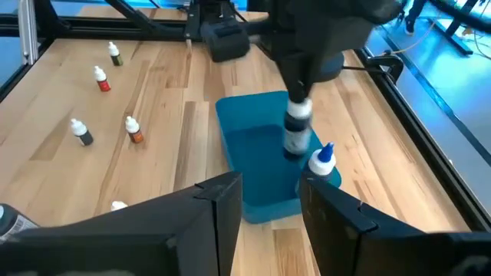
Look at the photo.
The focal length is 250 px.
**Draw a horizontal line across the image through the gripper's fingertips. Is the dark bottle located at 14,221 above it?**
no

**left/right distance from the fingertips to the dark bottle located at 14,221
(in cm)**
23.7 centimeters to the left

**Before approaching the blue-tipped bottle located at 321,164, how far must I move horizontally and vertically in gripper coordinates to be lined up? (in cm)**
6.8 centimeters to the right, then 6.9 centimeters down

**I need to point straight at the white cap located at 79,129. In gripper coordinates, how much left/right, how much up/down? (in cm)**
26.0 centimeters to the left, then 5.7 centimeters down

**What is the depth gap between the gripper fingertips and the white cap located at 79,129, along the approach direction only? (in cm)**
24.6 centimeters

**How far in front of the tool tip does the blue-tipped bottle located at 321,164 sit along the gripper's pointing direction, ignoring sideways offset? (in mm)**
157 millimeters

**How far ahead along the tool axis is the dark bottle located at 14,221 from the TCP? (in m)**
0.098 meters

